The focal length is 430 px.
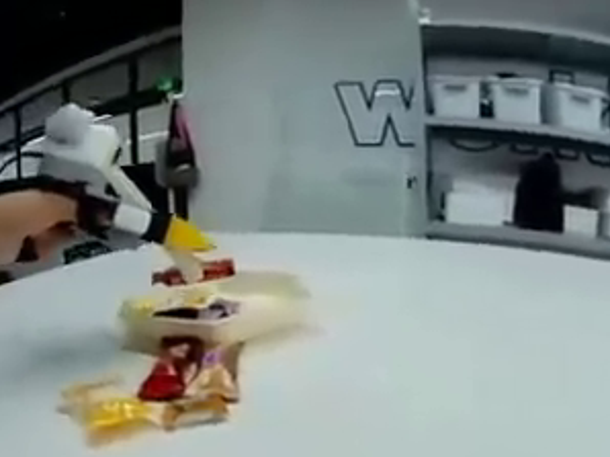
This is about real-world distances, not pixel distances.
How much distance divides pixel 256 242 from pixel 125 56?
3101mm

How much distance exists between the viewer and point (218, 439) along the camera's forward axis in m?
0.231

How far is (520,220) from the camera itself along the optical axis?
223.3cm

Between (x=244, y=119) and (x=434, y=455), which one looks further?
(x=244, y=119)

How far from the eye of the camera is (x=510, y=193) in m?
2.204

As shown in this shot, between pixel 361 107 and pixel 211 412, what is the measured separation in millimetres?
2592

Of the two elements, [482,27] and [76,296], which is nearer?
[76,296]

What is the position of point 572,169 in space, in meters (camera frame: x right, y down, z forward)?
(1.629, -0.459, 2.284)

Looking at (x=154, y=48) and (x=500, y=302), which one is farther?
(x=154, y=48)

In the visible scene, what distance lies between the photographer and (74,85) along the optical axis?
3.523m

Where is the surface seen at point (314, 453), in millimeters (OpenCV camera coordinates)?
(7, 125, 217)

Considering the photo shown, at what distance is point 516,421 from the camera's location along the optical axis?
0.792 ft

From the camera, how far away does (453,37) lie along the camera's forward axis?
6.857ft

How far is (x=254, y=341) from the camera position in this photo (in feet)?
1.312

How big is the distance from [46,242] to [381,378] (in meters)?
0.324

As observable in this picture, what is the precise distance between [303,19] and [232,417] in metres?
2.825

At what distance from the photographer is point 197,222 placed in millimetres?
2753

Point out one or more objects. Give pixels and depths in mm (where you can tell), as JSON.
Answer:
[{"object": "bar", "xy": [197, 273], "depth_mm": 399}, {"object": "container", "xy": [218, 312]}, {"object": "white round table", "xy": [455, 414], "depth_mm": 255}]
